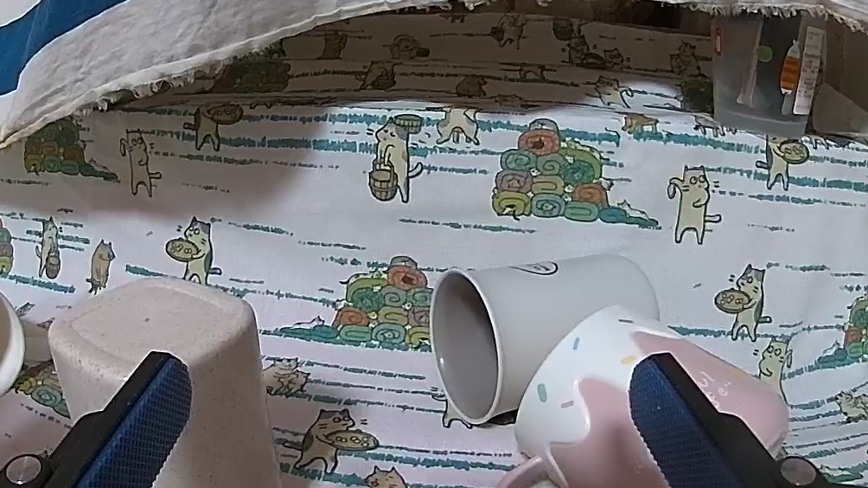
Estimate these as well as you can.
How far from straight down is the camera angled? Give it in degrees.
~70 deg
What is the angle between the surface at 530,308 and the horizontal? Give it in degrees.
~38 deg
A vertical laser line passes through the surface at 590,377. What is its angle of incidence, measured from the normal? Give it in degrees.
~44 deg
